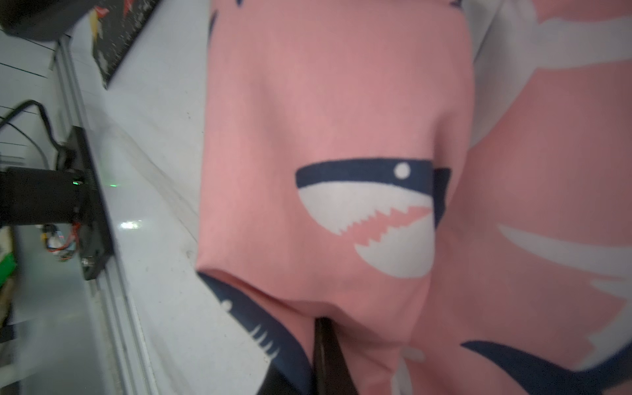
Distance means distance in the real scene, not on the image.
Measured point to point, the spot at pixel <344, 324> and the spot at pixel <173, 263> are 17.8 centimetres apart.
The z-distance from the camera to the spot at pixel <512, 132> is 8.5 centimetres.
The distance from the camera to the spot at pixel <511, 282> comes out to 8.7 centimetres.
